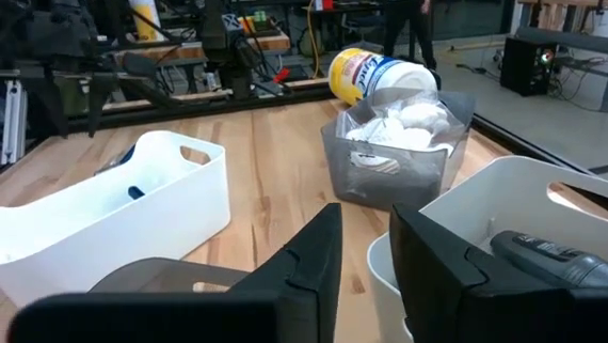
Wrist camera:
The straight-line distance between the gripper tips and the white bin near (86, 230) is 9 inches.
